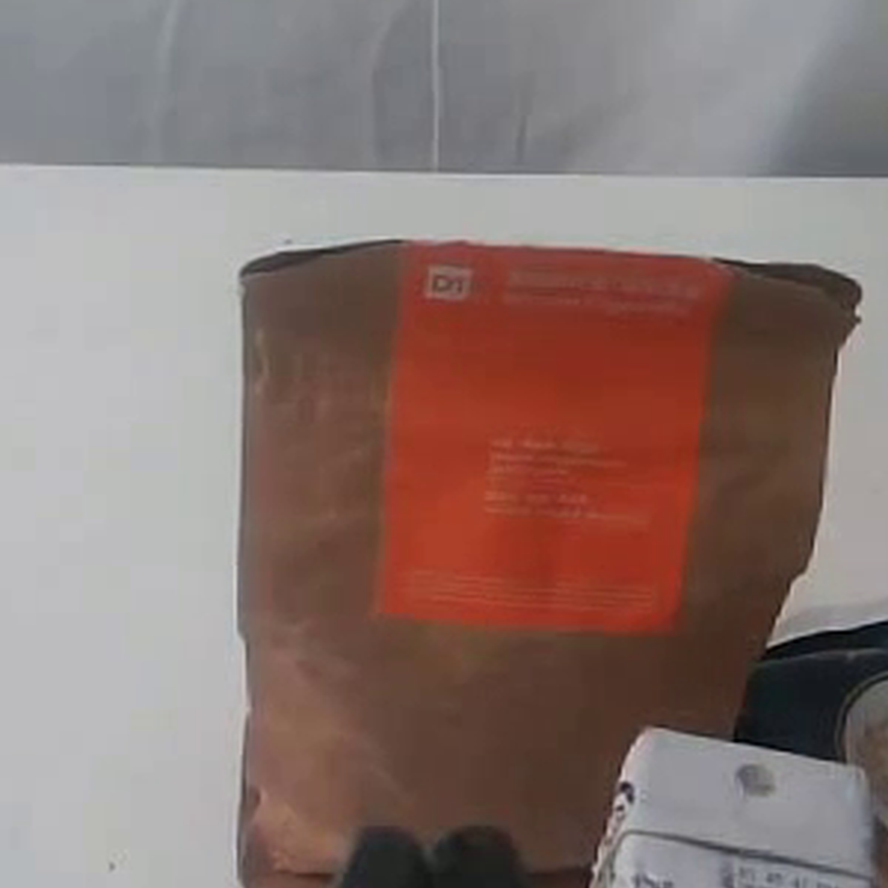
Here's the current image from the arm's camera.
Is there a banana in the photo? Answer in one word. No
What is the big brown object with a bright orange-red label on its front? A brown paper bag
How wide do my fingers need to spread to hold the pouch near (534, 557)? 0.120m
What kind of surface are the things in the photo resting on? They are resting on a plain white surface.
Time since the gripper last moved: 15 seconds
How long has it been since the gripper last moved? 15 seconds
